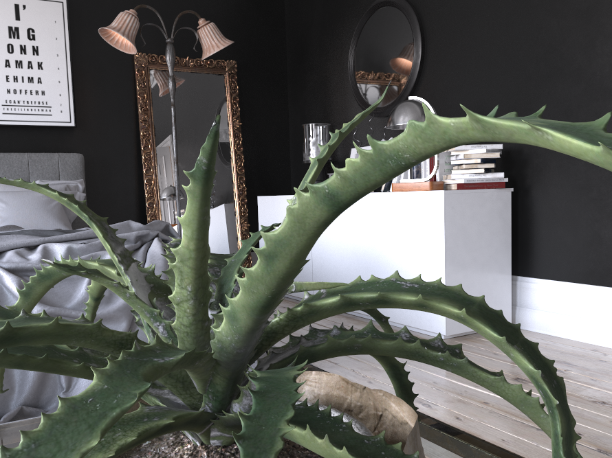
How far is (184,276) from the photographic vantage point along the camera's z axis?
0.30m

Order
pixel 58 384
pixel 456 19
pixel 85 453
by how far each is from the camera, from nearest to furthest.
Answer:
pixel 85 453, pixel 58 384, pixel 456 19

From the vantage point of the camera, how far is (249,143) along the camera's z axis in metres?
6.06

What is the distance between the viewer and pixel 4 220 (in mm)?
4248

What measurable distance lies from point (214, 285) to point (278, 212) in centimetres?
478

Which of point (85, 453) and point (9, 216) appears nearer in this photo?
point (85, 453)

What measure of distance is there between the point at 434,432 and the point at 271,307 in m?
0.62

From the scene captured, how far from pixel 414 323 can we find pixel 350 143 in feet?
6.95

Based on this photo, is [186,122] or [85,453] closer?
[85,453]

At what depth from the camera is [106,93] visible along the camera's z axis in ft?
17.6

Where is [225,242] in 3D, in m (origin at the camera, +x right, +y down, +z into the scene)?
(-0.77, 0.12, 5.78)

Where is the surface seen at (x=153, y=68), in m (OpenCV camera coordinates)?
(-1.37, -1.44, 5.50)

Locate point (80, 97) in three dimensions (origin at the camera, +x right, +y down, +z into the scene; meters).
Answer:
(-1.93, -1.13, 5.24)

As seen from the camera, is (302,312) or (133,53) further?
(133,53)

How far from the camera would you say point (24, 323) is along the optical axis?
0.86ft

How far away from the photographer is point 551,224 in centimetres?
364

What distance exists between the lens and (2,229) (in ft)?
12.8

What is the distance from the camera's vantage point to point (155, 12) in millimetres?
4878

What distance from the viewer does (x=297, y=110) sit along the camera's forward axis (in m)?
6.12

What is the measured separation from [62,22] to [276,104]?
210 cm

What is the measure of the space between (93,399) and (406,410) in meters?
0.23

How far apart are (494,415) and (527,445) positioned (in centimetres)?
29

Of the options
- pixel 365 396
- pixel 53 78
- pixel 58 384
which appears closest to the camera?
pixel 365 396
